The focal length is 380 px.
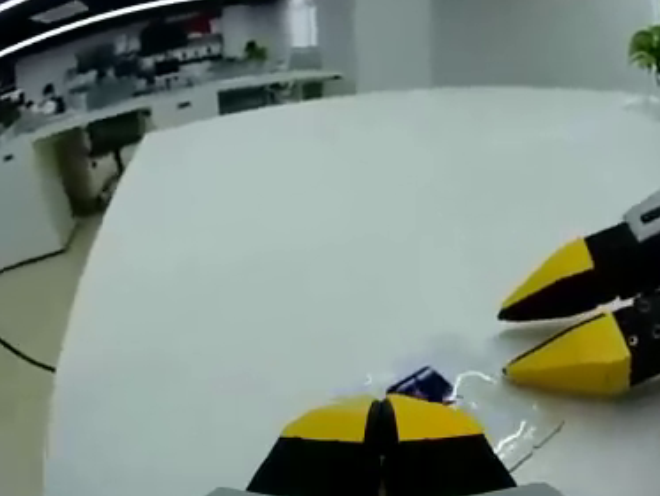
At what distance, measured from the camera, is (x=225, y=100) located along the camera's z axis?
7.858ft

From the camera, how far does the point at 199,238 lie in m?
0.259

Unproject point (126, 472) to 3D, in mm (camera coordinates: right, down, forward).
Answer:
(-75, 80, 102)

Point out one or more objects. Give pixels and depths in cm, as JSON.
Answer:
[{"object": "white desk", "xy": [305, 240], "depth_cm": 24.2}, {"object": "small dark blue label", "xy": [425, 388], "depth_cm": 12.8}]

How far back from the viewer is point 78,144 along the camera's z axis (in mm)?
2280

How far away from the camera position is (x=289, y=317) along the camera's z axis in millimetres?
176

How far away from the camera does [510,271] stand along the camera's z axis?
0.188 meters

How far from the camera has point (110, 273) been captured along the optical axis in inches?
8.82

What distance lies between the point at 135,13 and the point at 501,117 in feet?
16.881

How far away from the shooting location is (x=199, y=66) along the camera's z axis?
4189mm

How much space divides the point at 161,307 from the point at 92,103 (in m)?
4.803

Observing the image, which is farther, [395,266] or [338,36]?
[338,36]

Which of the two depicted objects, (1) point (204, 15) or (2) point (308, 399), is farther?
(1) point (204, 15)

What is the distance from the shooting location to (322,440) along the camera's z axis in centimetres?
8.4

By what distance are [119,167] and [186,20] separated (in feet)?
8.896

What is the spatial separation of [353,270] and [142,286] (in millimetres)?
128

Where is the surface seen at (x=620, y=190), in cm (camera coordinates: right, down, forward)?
(27.0, -5.1, 27.1)

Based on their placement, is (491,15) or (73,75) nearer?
(491,15)
